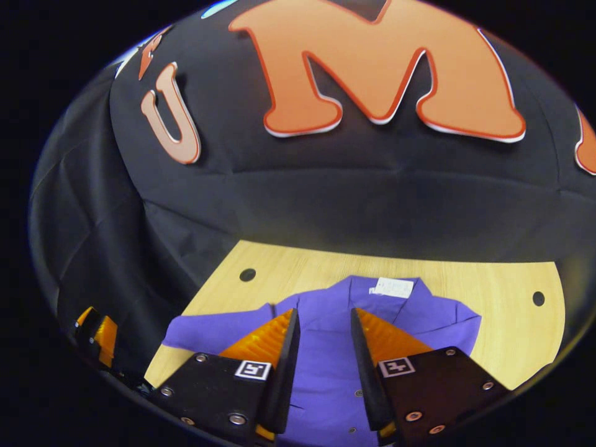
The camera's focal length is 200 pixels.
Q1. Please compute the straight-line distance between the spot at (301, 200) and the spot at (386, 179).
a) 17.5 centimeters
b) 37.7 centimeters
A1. a)

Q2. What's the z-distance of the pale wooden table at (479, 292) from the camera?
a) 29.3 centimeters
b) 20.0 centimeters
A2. a)

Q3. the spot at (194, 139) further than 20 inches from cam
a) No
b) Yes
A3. a)

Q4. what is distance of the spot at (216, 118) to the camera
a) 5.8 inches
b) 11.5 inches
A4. b)

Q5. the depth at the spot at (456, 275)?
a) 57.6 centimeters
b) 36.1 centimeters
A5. b)

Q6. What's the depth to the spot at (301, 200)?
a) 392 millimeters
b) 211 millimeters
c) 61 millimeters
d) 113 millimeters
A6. a)

